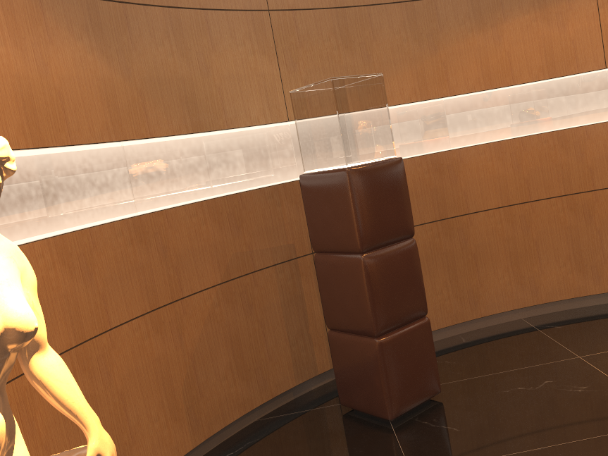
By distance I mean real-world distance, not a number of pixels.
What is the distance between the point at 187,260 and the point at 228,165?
26.4 inches

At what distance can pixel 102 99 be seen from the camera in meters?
3.22

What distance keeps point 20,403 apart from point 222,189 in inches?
68.2

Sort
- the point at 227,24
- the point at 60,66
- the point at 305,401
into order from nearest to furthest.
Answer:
1. the point at 60,66
2. the point at 227,24
3. the point at 305,401

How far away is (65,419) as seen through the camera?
2.79 meters

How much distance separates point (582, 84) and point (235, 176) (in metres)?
2.84

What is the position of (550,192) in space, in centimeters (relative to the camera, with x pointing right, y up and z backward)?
(195, 28, -489)

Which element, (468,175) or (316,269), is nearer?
(316,269)

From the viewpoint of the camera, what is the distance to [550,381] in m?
3.79

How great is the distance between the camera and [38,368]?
171 centimetres

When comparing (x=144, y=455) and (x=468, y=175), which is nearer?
(x=144, y=455)

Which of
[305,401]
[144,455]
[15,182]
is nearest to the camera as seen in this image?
[15,182]

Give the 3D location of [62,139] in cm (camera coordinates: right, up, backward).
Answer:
(-114, 42, -297)

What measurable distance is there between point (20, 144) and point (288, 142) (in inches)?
73.9

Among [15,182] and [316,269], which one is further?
[316,269]

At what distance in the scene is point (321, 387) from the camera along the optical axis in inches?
173

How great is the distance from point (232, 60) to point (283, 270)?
1402 mm

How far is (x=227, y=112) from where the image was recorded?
3912mm

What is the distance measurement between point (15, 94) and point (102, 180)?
60cm

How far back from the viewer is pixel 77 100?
3.07 metres

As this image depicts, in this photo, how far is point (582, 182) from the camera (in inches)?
192

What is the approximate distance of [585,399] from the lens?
11.4 ft

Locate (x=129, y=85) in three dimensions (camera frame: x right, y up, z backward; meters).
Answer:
(-0.94, 0.77, -3.38)
